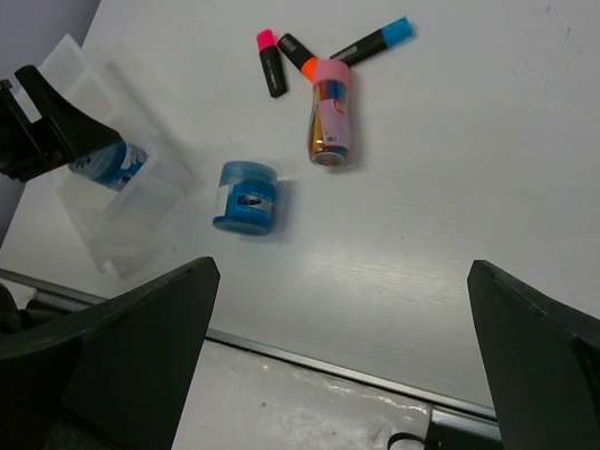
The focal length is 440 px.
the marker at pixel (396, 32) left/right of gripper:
right
